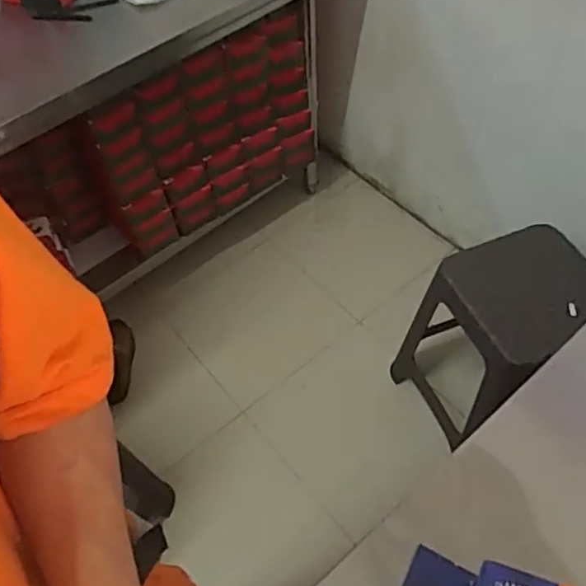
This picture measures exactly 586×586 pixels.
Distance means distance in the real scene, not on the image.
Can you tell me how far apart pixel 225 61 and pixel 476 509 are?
1.156 metres

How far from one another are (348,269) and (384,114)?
0.451 metres

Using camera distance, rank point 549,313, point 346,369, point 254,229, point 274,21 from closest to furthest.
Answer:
point 549,313 → point 274,21 → point 346,369 → point 254,229

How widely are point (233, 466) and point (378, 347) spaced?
47.2 cm

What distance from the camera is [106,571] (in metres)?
0.347

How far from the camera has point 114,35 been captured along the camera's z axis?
47.72 inches

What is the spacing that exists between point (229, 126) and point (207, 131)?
0.220ft

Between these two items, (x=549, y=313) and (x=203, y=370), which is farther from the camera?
(x=203, y=370)

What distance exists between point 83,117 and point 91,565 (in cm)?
107.0

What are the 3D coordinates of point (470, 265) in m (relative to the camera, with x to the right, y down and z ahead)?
(0.368, -0.058, 1.293)

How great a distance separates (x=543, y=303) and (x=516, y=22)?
0.643m

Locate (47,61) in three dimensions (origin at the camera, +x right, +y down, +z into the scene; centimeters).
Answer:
(-52.6, -49.5, 125.2)

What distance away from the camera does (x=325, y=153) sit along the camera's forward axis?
6.339 feet

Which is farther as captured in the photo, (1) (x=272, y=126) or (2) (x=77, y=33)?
(1) (x=272, y=126)

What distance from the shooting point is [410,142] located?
5.659 ft

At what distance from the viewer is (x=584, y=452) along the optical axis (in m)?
1.382

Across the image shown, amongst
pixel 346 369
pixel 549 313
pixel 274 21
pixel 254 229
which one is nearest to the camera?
pixel 549 313

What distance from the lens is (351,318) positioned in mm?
1674

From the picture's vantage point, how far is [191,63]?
1391 mm

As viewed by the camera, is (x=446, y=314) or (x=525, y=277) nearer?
(x=525, y=277)

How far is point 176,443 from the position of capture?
61.16 inches

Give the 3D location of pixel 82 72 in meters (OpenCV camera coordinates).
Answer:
(-0.448, -0.471, 1.253)

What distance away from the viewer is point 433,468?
1.443 m
